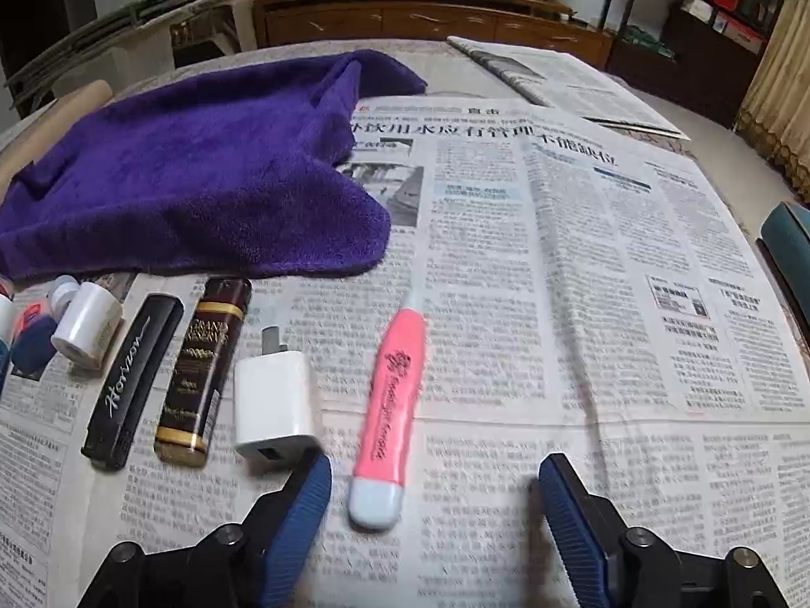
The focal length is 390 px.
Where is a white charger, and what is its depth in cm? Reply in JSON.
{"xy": [275, 395], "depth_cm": 10.7}
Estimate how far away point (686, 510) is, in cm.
11.7
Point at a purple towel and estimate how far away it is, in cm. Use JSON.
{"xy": [212, 170], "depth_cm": 19.6}
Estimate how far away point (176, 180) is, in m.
0.191
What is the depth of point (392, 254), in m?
0.170
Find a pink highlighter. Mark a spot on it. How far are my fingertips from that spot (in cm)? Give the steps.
Where the fingertips would meet: pixel (438, 467), depth ~ 12.9 cm
Pink highlighter: pixel (376, 485), depth ~ 11.0 cm
Forward = object depth - fingertip depth = 11.0 - 12.9 = -1.9 cm
Right of the fingertips ~ -1.8 cm
Down from the fingertips ~ 0.1 cm
Total distance = sqrt(forward**2 + right**2 + down**2) = sqrt((-1.9)**2 + (-1.8)**2 + 0.1**2) = 2.6 cm
